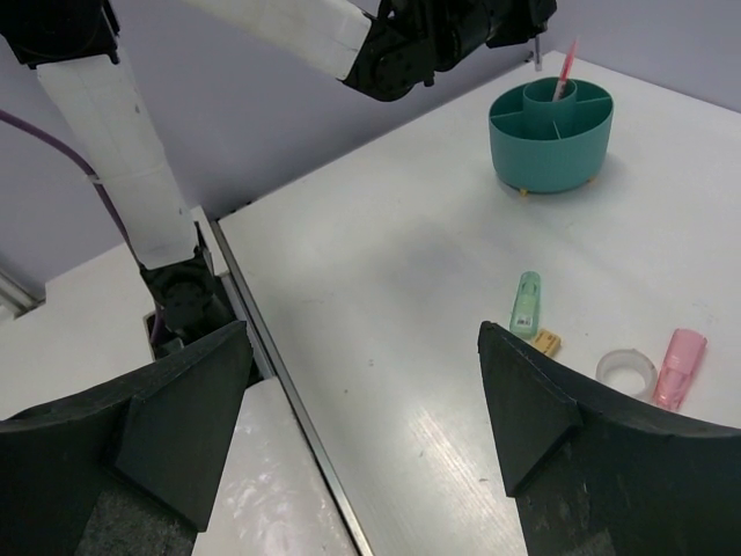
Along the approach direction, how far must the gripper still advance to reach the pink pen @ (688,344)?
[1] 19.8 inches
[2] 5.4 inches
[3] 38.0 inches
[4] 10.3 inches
[2] 5.4 inches
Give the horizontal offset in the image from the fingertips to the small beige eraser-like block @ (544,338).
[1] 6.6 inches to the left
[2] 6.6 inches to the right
[2] 6.6 inches to the right
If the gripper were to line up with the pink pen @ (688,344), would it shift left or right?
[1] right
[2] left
[1] right
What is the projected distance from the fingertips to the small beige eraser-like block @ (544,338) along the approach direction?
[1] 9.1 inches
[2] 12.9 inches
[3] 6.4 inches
[3] 6.4 inches
